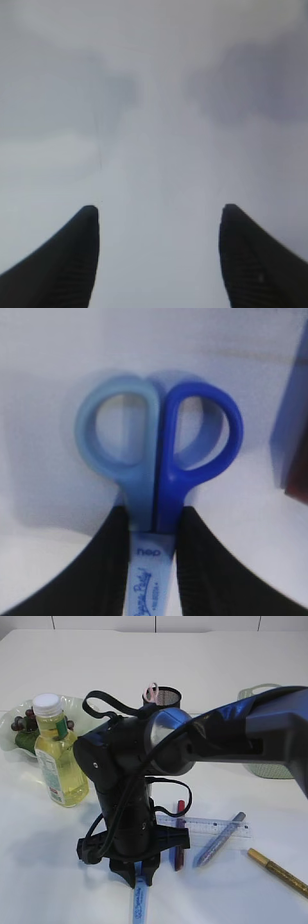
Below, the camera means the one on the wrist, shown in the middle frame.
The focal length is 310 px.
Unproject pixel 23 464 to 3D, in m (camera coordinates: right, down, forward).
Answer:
(-0.043, 0.001, 0.103)

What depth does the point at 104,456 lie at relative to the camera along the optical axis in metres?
0.104

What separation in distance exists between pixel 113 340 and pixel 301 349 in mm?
56

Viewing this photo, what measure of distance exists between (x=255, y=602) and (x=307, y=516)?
0.249 ft

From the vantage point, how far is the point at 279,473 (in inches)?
4.54

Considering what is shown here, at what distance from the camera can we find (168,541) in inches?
4.44

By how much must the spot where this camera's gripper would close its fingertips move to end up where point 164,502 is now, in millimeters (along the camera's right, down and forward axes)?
(5, -7, -16)

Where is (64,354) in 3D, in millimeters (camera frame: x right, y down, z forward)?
(-25, -30, 88)

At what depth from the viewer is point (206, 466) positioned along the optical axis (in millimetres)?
103

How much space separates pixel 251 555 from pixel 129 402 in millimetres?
85

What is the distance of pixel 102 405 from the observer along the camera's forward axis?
96 millimetres

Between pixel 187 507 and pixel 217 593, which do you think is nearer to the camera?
pixel 217 593

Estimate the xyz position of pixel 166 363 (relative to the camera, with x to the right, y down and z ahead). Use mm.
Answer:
(4, -29, 92)

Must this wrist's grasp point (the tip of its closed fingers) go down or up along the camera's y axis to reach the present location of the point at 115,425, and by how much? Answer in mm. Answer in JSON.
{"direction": "up", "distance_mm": 32}

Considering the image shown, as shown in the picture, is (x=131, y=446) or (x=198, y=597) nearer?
(x=198, y=597)

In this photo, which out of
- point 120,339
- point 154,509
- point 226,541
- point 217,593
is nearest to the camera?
point 217,593

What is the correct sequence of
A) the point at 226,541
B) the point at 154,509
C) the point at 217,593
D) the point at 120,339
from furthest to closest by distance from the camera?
the point at 226,541
the point at 154,509
the point at 120,339
the point at 217,593

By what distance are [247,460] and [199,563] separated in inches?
1.80

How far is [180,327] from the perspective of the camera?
0.288 feet

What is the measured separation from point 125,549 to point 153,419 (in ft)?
0.143

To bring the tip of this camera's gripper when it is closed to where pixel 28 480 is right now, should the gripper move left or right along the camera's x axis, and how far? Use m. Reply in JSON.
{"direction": "left", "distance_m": 0.041}

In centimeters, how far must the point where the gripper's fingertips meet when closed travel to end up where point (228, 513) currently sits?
3.0

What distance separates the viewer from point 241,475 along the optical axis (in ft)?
0.376

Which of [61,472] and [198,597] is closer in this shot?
[198,597]

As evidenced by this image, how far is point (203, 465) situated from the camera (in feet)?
0.341

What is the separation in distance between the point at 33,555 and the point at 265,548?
9.3 cm

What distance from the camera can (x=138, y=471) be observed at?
0.102m
